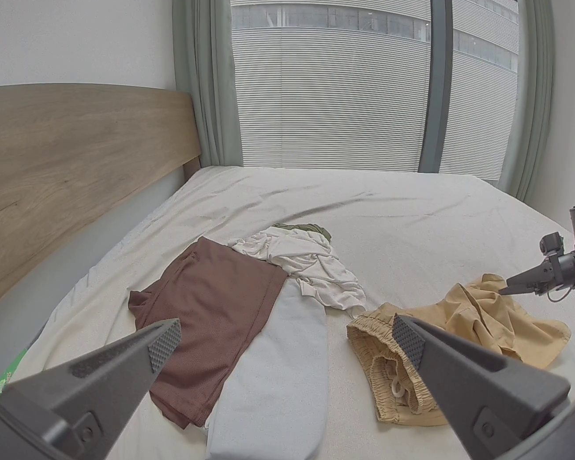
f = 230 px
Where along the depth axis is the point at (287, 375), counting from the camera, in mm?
319 mm
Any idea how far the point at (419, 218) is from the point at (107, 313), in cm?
97.8 cm
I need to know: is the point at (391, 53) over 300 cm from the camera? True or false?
False
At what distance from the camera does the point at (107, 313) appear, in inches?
14.7 in
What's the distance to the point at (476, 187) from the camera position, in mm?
1164 mm
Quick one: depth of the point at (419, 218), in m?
0.790 m
